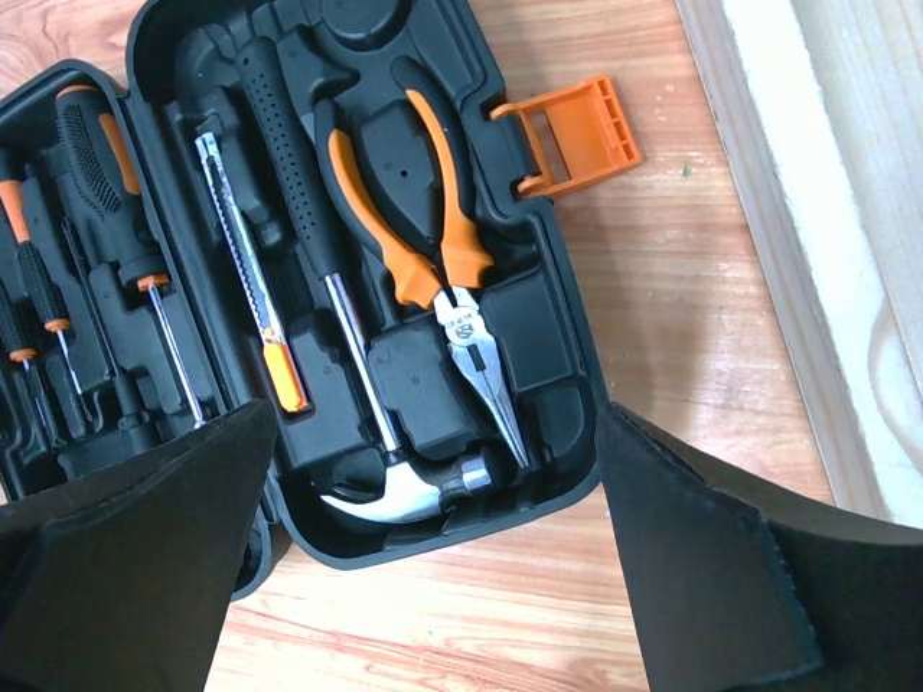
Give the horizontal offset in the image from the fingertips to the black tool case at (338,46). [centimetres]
Left 4.3 cm.
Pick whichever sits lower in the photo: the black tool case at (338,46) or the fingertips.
The fingertips.
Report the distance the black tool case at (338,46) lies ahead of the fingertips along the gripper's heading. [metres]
0.160 m.
